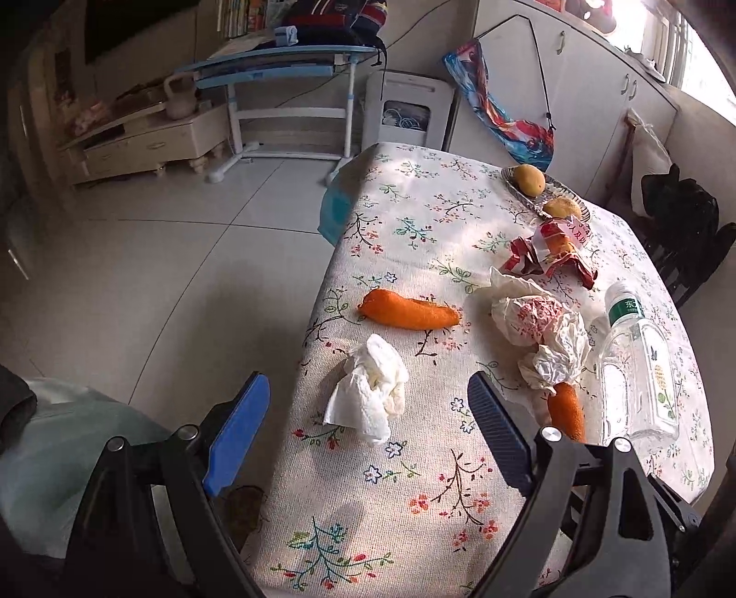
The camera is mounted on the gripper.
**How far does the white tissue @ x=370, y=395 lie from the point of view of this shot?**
13.2cm

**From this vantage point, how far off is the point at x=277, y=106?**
115.3cm

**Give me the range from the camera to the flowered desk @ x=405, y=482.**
12.2cm

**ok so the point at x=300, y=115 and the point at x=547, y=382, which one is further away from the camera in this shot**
the point at x=300, y=115

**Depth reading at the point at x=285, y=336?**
67.1cm

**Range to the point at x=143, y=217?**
94.0cm

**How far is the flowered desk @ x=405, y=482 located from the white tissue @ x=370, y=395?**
5.1cm

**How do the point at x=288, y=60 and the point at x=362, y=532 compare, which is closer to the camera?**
the point at x=362, y=532

